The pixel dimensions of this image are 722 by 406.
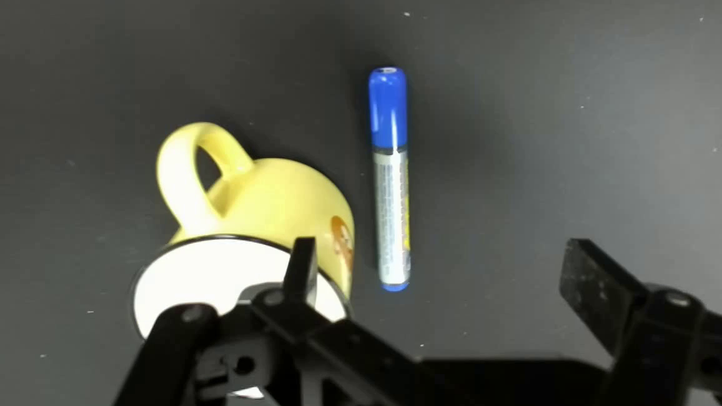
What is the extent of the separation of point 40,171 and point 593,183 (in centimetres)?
31.0

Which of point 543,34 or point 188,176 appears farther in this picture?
point 543,34

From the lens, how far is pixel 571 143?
238 millimetres

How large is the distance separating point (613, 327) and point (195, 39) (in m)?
0.21

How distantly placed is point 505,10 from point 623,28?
0.178 ft

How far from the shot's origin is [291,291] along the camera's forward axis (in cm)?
12.1

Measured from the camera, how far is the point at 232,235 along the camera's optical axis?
0.17m

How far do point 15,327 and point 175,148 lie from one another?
0.26m

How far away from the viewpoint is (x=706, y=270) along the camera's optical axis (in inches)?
10.81

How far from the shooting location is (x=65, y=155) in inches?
10.08

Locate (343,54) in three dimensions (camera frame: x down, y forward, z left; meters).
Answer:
(-0.072, 0.221, 0.008)

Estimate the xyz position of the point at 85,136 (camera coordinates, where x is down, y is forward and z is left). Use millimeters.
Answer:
(-36, 250, 150)

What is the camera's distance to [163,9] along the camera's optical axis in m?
0.21

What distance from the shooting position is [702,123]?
0.754 ft

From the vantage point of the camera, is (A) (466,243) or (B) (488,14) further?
(A) (466,243)

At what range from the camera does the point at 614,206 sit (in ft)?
0.84

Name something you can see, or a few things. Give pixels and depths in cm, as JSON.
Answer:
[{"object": "mug", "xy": [280, 202], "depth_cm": 20.5}]

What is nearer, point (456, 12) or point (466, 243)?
point (456, 12)
